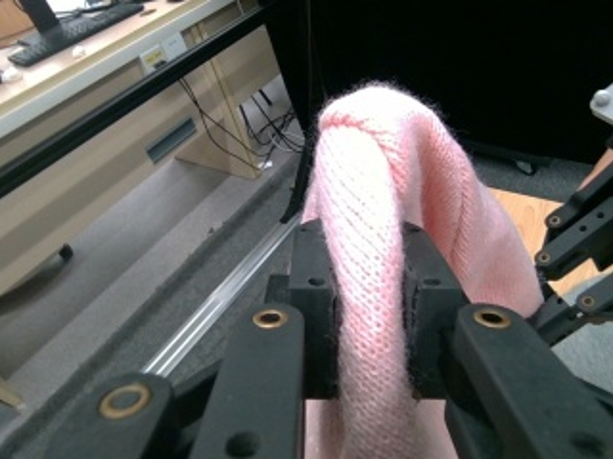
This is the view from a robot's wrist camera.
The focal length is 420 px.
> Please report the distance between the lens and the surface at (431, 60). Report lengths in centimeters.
About 135.4 cm.
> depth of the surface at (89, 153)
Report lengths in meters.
About 1.244 m.
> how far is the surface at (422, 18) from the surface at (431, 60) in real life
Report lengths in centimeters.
About 14.3 cm.
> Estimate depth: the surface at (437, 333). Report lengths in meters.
About 0.080 m.
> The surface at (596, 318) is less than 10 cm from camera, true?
No.
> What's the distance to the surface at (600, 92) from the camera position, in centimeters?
About 16.5 cm.
